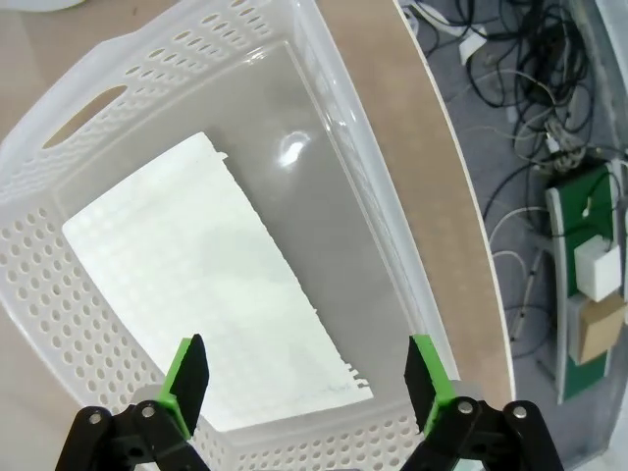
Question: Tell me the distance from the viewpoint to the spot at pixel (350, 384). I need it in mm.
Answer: About 244 millimeters

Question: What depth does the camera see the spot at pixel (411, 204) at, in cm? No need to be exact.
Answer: About 20 centimeters

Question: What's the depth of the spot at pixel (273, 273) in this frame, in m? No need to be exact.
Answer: About 0.21 meters

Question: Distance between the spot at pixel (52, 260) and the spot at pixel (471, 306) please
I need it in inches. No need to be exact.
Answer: About 11 inches

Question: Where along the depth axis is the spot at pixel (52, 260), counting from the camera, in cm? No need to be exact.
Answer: About 19 centimeters

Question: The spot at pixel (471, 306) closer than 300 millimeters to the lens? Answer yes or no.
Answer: Yes

